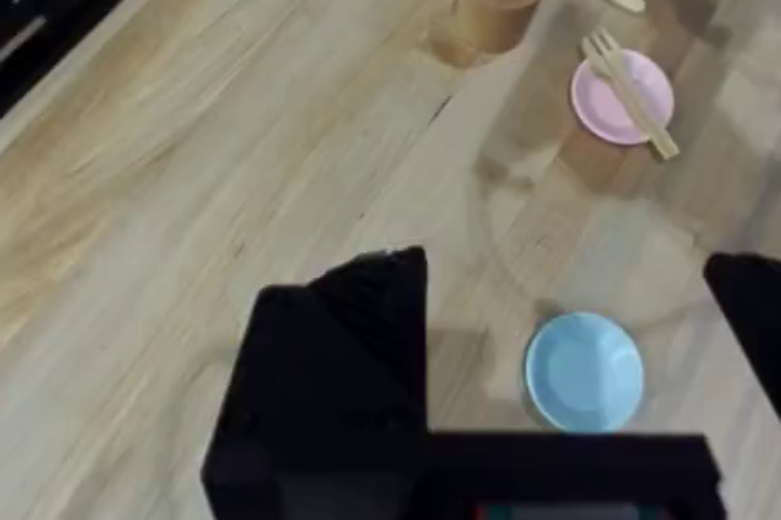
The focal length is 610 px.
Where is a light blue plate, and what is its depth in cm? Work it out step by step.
Pixel: (581, 360)
Edges: (525, 372), (642, 372)
Span in pixels = 642 − 525 = 117 px
Physical span ≈ 7.9 cm
Depth = focal length × physical span / span in pixels = 610 × 7.9 / 117 = 41.2 cm
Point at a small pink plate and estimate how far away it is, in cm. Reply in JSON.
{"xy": [596, 105], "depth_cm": 46.6}
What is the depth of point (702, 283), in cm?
43.9
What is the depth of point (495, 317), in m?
0.419
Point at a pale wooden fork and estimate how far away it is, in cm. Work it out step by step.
Pixel: (605, 51)
Edges: (592, 33), (664, 159)
Span in pixels = √((664 − 592)² + (159 − 33)²) = 145 px
Physical span ≈ 11.1 cm
Depth = focal length × physical span / span in pixels = 610 × 11.1 / 145 = 46.7 cm
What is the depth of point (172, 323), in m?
0.398
